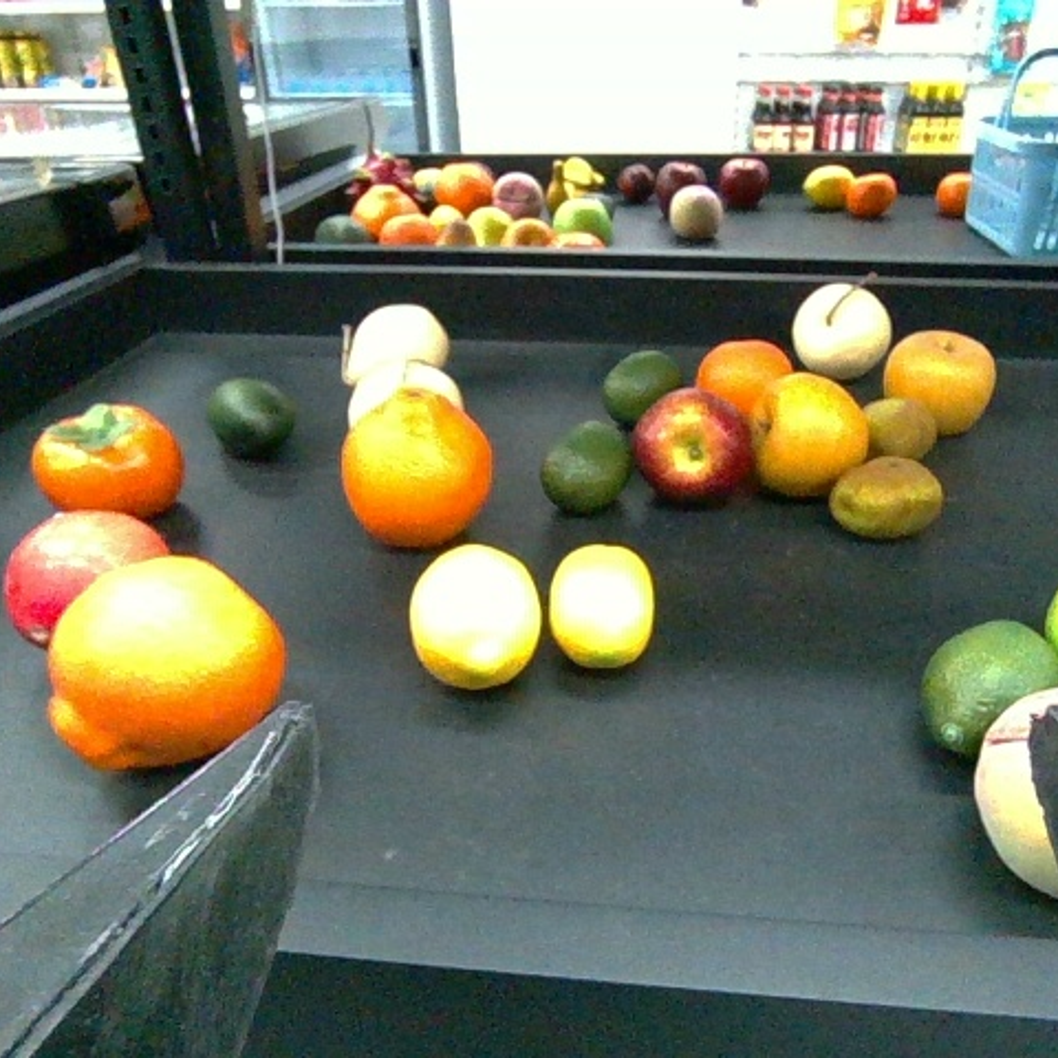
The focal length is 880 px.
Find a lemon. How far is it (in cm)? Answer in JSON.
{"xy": [600, 607], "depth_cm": 47.2}
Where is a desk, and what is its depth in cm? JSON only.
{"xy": [772, 752], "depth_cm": 43.4}
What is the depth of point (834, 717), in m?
0.46
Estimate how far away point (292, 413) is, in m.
0.74
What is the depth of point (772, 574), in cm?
57.6
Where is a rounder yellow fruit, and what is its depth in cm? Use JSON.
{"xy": [474, 616], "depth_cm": 44.7}
